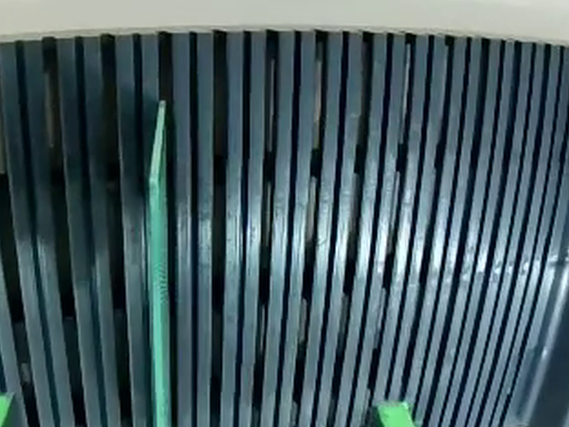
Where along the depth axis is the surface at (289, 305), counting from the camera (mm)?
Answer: 219 mm
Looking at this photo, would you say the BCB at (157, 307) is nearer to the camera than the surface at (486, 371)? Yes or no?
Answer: Yes
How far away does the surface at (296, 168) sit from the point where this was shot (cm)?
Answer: 20.3 cm
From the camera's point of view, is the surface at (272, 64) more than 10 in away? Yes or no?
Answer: No
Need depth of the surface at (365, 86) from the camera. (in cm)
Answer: 20.5 cm
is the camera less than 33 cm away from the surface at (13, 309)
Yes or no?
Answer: Yes
